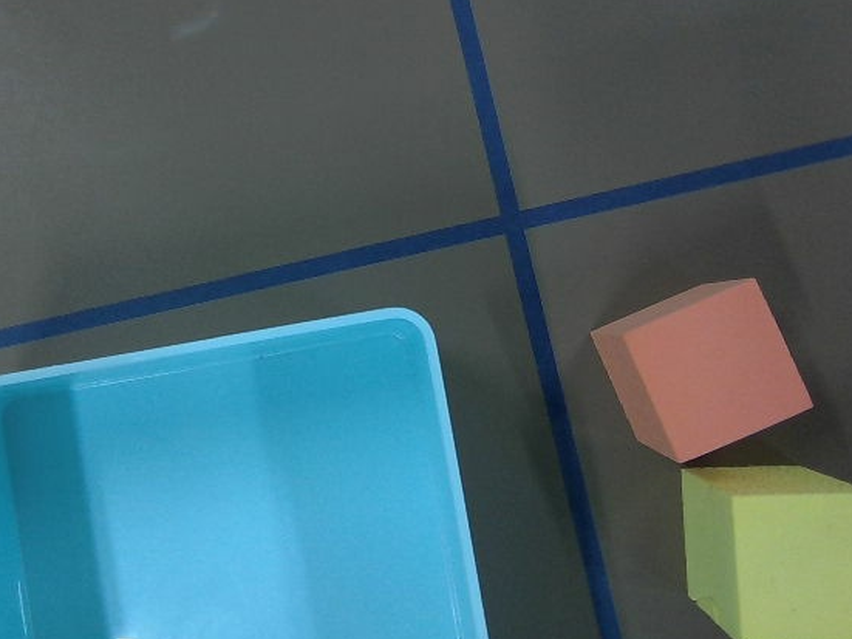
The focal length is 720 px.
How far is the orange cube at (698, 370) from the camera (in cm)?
33.3
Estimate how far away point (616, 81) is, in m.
0.384
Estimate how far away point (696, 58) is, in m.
0.382
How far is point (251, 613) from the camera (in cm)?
37.9
